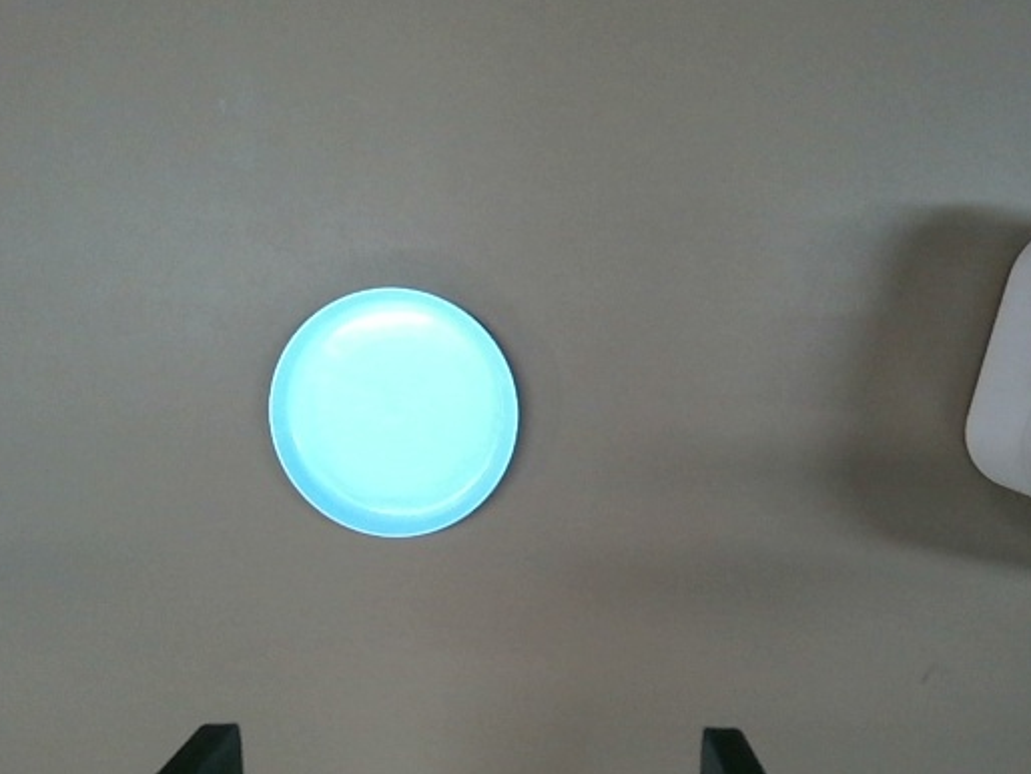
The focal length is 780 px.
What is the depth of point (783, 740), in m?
0.635
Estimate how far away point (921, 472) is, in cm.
59.7
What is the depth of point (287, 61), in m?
0.553
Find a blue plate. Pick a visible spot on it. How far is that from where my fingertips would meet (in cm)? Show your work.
Where the fingertips would meet: pixel (471, 771), depth ~ 16.4 cm
Blue plate: pixel (390, 400), depth ~ 59.0 cm
Ahead = object depth - fingertip depth = 59.0 - 16.4 = 42.6 cm
Right of the fingertips ~ -8.8 cm
Down from the fingertips ~ -12.1 cm
Straight-line distance = sqrt(ahead**2 + right**2 + down**2) = sqrt(42.6**2 + (-8.8)**2 + (-12.1)**2) = 45.2 cm
